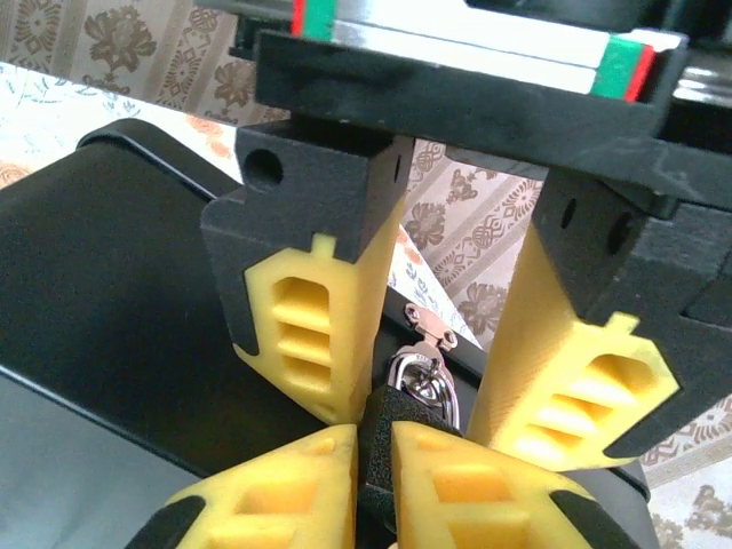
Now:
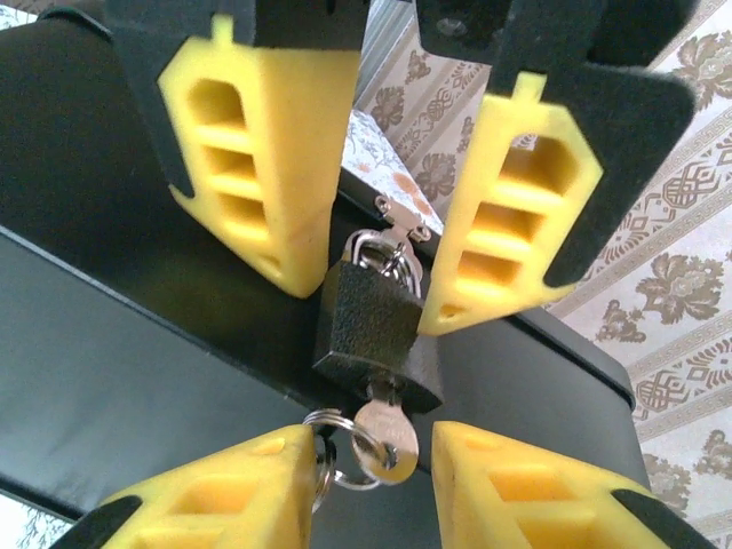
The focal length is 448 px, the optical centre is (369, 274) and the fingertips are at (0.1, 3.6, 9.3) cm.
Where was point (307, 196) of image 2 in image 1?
[364, 349]
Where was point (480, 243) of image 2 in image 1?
[548, 421]
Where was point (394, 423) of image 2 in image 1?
out of view
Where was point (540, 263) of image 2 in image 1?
[602, 440]
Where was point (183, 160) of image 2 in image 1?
[255, 329]
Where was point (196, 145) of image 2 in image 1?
[270, 320]
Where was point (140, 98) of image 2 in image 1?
[222, 281]
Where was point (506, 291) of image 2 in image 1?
[564, 454]
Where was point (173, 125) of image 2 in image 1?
[251, 303]
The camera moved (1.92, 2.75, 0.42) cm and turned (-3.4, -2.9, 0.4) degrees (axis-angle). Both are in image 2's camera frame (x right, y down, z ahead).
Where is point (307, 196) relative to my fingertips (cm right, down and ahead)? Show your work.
In image 1: (364, 349)
Lens distortion: small
Corrected for the turn = (364, 349) rotated by (3.4, 2.9, -0.4) degrees = (387, 322)
Disparity in y = 322 - 196 = 126 px
Pixels from centre = 322 - 274 = 48 px
Depth = (focal length × move down - pixels from centre × move ahead) / disparity = (448 × 2.75 - 48 × 0.42) / 126 = (1232 - 20.16) / 126 = 1211.84 / 126 = 9.6 cm
Right of the camera = (x - centre x) × depth / focal length = (307 - 369) × 9.6 / 448 = -1.3 cm
Down from the camera = (y - centre y) × depth / focal length = (196 - 274) × 9.6 / 448 = -1.7 cm
From the fingertips = (right, down, depth) - fingertips = (-1.3, -1.7, 9.6) - (0.1, 3.6, 9.3) = (-1.4, -5.3, 0.3) cm
Between the fingers? no
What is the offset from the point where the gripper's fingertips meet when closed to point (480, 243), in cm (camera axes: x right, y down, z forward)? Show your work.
In image 1: (548, 421)
Lens distortion: small
Corrected for the turn = (548, 421) rotated by (3.4, 2.9, -0.4) degrees = (572, 394)
Disparity in y = 394 - 243 = 151 px
Pixels from centre = 394 - 274 = 120 px
Depth = (focal length × move down - pixels from centre × move ahead) / disparity = (448 × 2.75 - 120 × 0.42) / 151 = (1232 - 50.4) / 151 = 1181.6 / 151 = 7.8 cm
Right of the camera = (x - centre x) × depth / focal length = (480 - 369) × 7.8 / 448 = 1.9 cm
Down from the camera = (y - centre y) × depth / focal length = (243 - 274) × 7.8 / 448 = -0.5 cm
From the fingertips = (right, down, depth) - fingertips = (1.9, -0.5, 7.8) - (0.1, 3.6, 9.3) = (1.8, -4.1, -1.5) cm
Between the fingers? no
